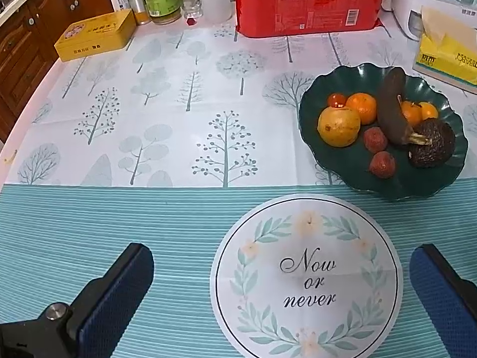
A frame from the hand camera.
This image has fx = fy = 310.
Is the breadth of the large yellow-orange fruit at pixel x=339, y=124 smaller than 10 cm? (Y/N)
Y
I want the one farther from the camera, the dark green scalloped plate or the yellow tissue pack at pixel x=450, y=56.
It's the yellow tissue pack.
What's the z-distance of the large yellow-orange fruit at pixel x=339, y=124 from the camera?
The depth is 36 cm.
